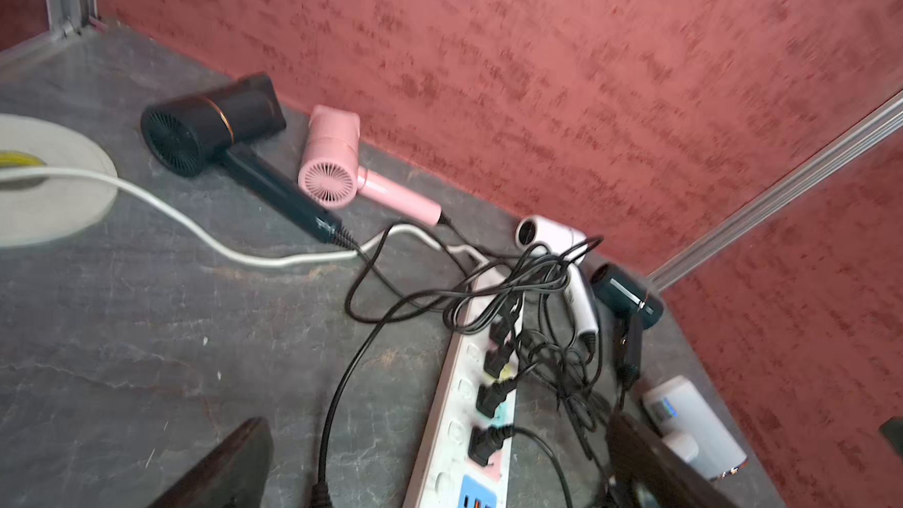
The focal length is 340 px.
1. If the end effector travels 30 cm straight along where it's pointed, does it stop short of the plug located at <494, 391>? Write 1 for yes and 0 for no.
0
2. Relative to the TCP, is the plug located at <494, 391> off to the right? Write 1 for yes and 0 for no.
1
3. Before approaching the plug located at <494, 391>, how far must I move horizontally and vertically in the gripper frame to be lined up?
5.3 cm right; 17.9 cm down
